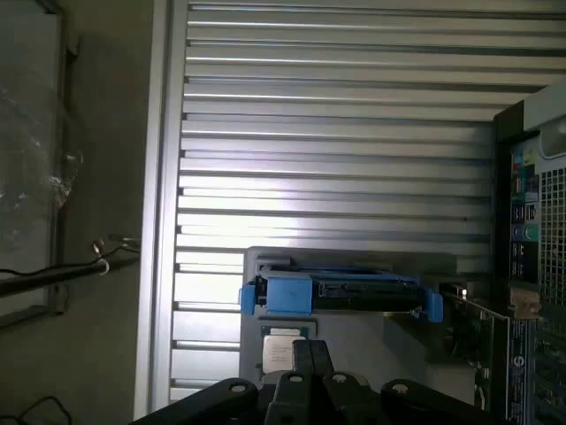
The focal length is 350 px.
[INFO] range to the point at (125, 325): 1.181 metres
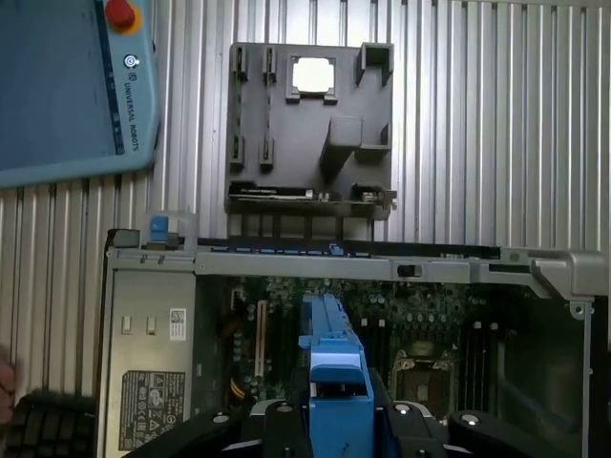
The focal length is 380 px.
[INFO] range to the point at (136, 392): 0.300 metres
